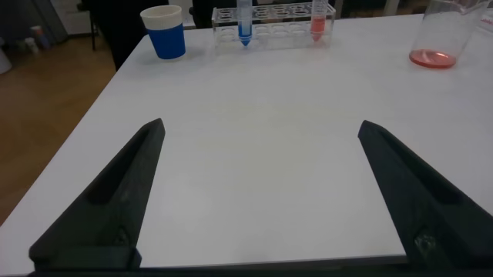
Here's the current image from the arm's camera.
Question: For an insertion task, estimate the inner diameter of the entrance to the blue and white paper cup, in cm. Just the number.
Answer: 6.3

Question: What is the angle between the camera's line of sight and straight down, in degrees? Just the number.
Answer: 47

